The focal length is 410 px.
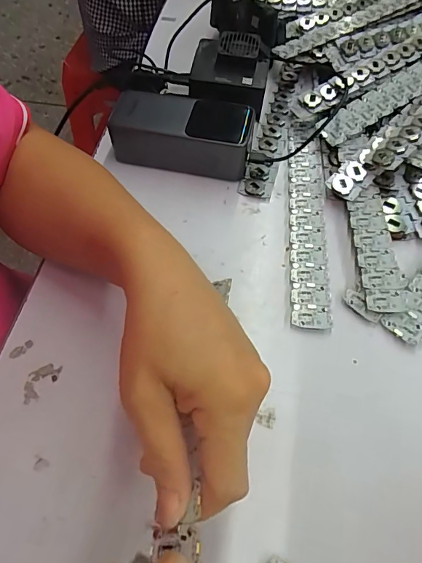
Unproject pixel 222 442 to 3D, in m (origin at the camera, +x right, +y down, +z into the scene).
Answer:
(0.005, 0.072, 0.199)

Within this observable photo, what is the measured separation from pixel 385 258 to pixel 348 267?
28 mm

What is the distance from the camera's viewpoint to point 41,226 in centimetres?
29.6

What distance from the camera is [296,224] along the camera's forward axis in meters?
0.358

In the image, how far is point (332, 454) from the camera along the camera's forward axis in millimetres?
286

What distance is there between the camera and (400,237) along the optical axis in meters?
0.349

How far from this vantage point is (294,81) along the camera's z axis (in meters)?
0.440

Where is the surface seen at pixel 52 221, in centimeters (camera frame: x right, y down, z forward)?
(-11.4, -4.3, 28.6)

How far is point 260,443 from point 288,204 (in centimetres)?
19.8

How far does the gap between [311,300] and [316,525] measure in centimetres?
14.2

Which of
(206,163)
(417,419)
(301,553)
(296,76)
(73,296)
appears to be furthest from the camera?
(296,76)

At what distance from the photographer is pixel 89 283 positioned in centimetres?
33.0

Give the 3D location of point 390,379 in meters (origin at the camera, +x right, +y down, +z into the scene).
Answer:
(0.126, 0.066, 0.305)

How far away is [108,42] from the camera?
737 mm

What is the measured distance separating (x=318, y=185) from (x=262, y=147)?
0.067 meters

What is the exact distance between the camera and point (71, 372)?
0.995 feet

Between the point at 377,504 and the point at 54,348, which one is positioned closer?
the point at 377,504

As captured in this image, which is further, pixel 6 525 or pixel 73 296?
pixel 73 296

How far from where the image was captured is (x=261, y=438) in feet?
0.945

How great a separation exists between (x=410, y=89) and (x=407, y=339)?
24.3 cm

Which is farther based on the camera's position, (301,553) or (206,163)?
(206,163)

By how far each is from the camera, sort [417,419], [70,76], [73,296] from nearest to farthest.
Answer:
[417,419], [73,296], [70,76]

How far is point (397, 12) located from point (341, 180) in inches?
9.86
